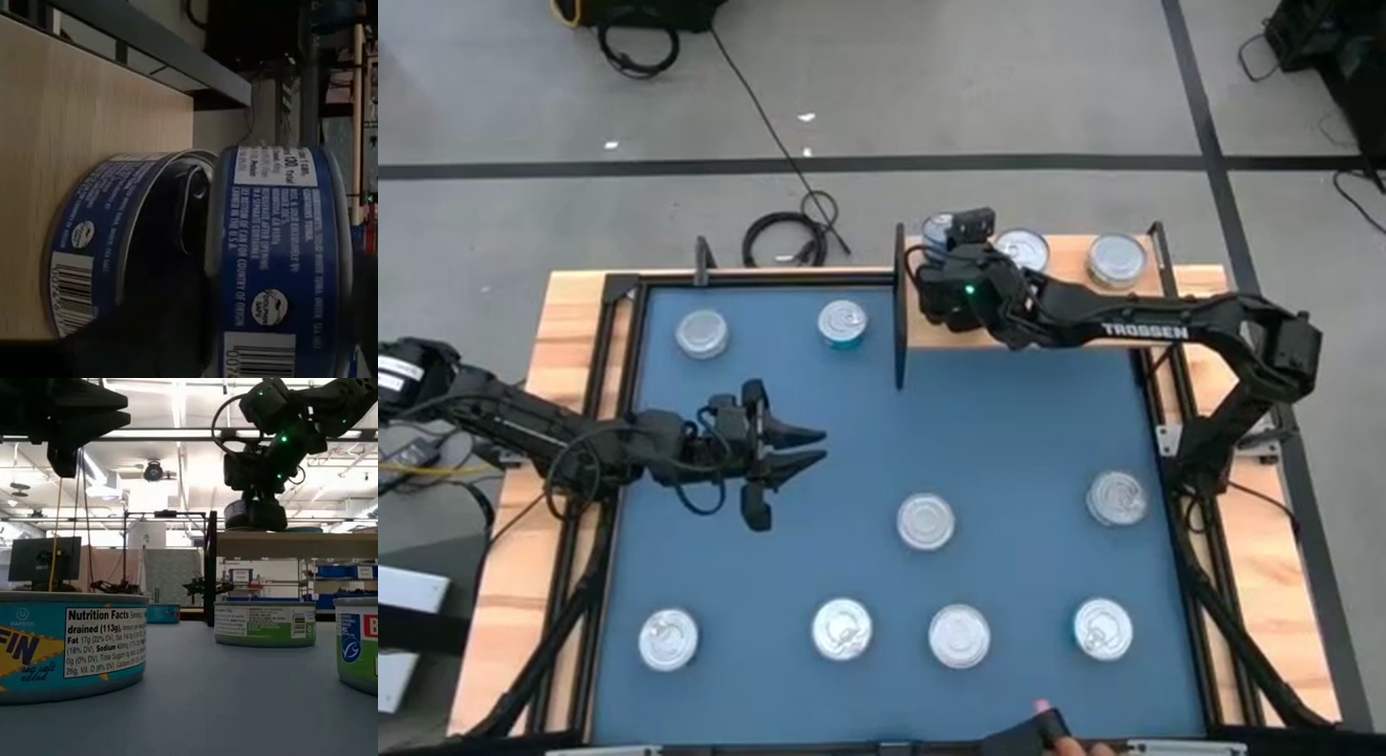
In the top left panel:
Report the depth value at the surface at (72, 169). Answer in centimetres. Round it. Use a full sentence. In this image, the depth of the surface at (72, 169) is roughly 13 centimeters.
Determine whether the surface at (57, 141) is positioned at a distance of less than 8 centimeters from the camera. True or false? false
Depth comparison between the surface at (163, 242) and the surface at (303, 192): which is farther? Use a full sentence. Measured from the camera, the farther of the surface at (163, 242) and the surface at (303, 192) is the surface at (163, 242).
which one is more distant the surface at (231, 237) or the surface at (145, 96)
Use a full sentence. Of the surface at (231, 237) and the surface at (145, 96), the one sitting further away is the surface at (145, 96).
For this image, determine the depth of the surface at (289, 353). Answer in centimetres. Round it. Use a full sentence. Looking through the camera, the surface at (289, 353) is about 8 centimeters away.
